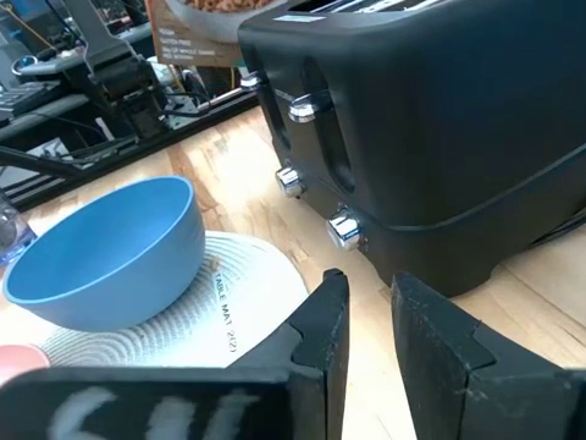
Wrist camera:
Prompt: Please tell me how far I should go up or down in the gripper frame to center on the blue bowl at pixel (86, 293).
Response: 7.8 cm down

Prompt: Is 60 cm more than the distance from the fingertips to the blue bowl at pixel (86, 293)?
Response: yes

